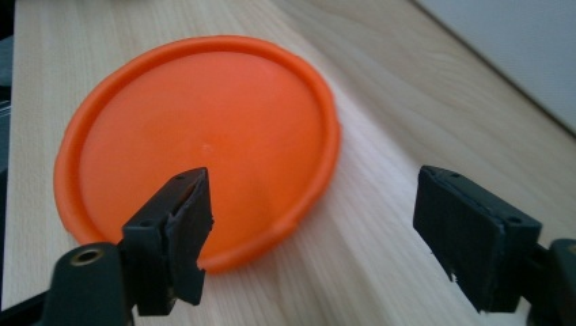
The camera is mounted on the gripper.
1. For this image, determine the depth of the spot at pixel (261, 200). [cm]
14.1
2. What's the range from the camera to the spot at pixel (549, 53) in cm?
14.6
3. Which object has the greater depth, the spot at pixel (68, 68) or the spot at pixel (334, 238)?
spot at pixel (68, 68)
